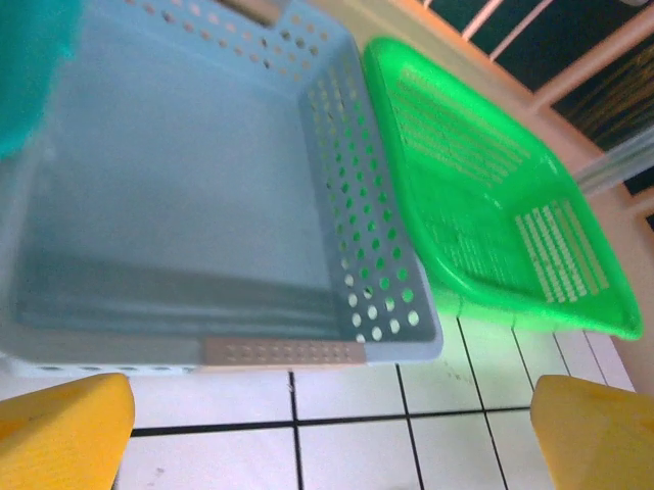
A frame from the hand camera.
Work out how far the spot at pixel (32, 75) is from the camera's viewpoint. I need it in mm.
Answer:
131
How far does the spot at pixel (153, 449) lie from the point of view of this shot, in mm?
Answer:
194
i need the depth for the spot at pixel (189, 198)
I need it in mm.
Answer:
270
